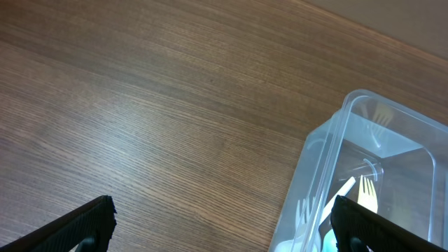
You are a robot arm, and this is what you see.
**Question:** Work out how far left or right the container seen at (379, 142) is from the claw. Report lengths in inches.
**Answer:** Right: 7.4 in

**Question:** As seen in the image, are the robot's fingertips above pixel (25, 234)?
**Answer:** Yes

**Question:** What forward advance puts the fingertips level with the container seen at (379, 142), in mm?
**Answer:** 166 mm

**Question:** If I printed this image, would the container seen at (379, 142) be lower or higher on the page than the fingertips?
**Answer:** Higher

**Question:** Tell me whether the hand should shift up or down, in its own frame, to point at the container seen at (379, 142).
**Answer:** Down

